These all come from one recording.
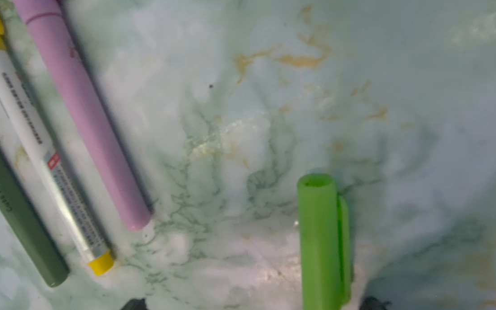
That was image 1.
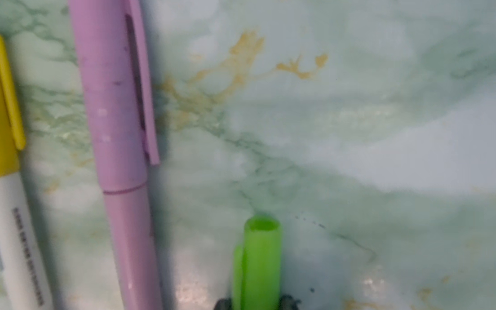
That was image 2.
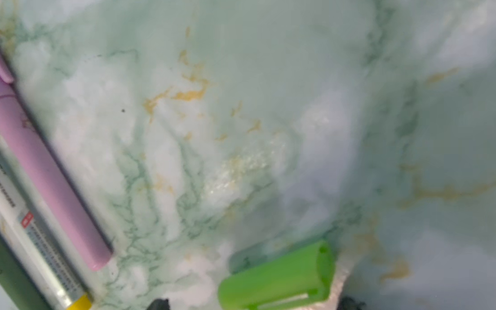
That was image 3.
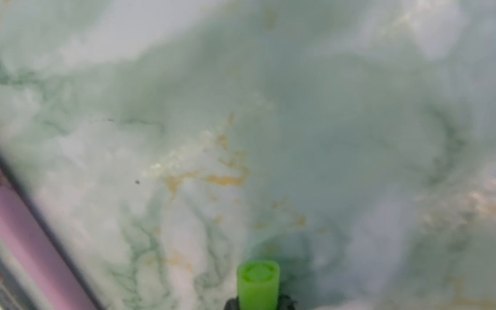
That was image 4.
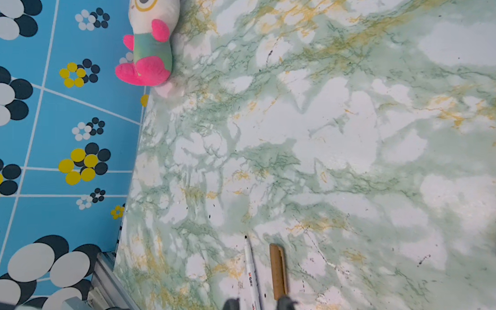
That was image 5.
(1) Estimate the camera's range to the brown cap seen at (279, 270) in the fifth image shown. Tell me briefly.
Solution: 13.8 in from the camera.
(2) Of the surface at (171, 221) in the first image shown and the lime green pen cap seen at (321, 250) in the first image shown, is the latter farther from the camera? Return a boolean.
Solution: False
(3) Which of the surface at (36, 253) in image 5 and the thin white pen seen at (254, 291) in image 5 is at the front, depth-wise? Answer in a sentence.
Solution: I'd say the thin white pen seen at (254, 291) in image 5.
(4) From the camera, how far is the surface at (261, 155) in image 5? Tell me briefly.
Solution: Its depth is about 15.7 in.
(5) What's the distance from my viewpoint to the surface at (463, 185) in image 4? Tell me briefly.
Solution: About 2.9 in.
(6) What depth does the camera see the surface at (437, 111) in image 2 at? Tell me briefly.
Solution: 3.2 in or so.
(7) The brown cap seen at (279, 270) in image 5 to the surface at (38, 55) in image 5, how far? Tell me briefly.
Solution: Approximately 21.8 in.
